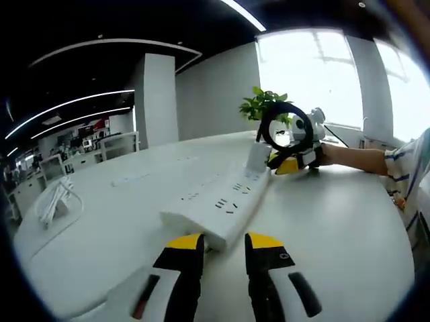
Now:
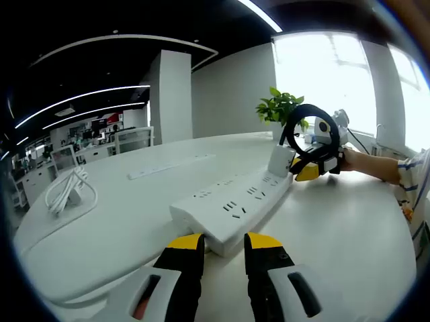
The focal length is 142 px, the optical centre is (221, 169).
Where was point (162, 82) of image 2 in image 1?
[147, 85]
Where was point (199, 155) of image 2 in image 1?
[183, 157]
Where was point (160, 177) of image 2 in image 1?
[144, 181]
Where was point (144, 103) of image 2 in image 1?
[130, 108]
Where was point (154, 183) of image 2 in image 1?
[138, 188]
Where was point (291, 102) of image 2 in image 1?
[274, 100]
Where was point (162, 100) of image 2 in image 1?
[146, 104]
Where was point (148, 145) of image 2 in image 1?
[134, 150]
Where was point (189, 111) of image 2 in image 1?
[174, 113]
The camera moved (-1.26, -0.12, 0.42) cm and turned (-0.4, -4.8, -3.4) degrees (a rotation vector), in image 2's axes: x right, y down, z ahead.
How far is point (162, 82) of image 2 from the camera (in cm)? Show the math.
In image 1: (147, 85)
Lens distortion: too large to triangulate
Estimated depth: about 215.1 cm
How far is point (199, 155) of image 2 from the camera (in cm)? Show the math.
In image 1: (183, 157)
Lens distortion: small
Corrected for the turn = (183, 157) rotated by (0.4, 4.8, 3.4) degrees = (196, 154)
Parallax in x = 196 - 199 = -3 px, too small to triangulate
Estimated depth: about 46.9 cm
